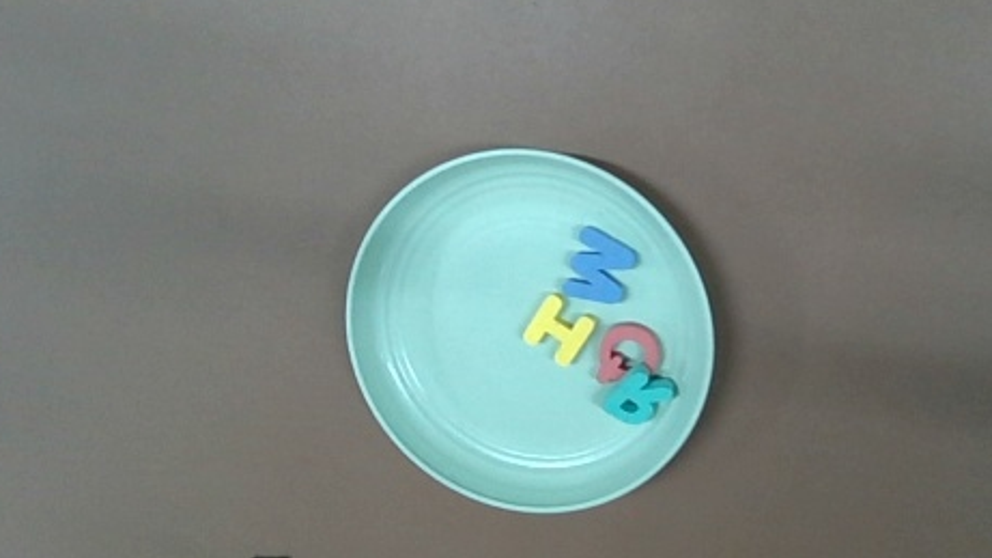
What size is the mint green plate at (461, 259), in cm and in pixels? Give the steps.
True size ≈ 19.8 cm
Opposite edges: (395, 196), (663, 464)
Size in pixels = sqrt((663 - 395)^2 + (464 - 196)^2) = 379 px
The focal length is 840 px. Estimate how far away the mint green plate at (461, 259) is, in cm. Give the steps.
Depth = focal length * true size / size in pixels = 840 * 19.8 / 379 = 43.9 cm
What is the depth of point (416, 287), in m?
0.465
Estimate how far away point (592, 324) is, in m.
0.445
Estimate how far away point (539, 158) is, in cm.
41.4
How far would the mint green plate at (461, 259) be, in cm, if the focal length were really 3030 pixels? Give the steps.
Depth = focal length * true size / size in pixels = 3030 * 19.8 / 379 = 158.3 cm
